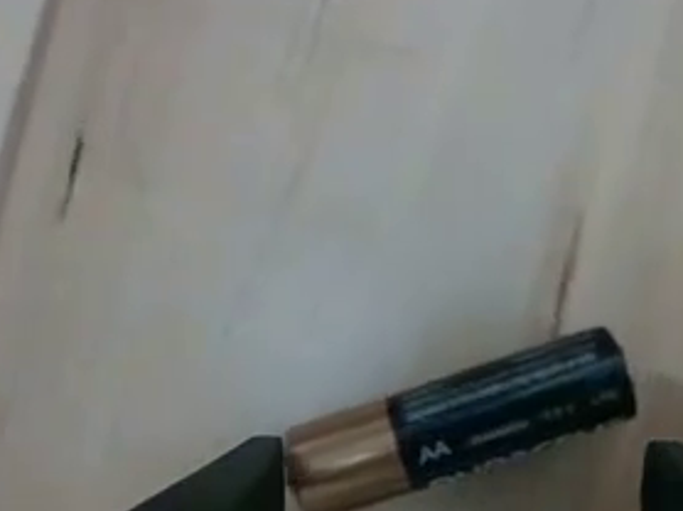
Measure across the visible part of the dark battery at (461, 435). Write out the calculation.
Actual size: about 1.3 cm
Edges: (442, 378), (472, 467)
Size in the image = sqrt((472 - 442)^2 + (467 - 378)^2) = 94 px
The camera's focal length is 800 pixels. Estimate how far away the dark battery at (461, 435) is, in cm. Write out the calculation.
Depth = focal length * actual size / size in the image = 800 * 1.3 / 94 = 11.1 cm
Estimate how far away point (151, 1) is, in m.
0.134
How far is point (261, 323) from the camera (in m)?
0.128
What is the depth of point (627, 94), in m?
0.127
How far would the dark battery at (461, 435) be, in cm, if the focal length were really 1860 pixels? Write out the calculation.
Depth = focal length * actual size / size in the image = 1860 * 1.3 / 94 = 25.7 cm
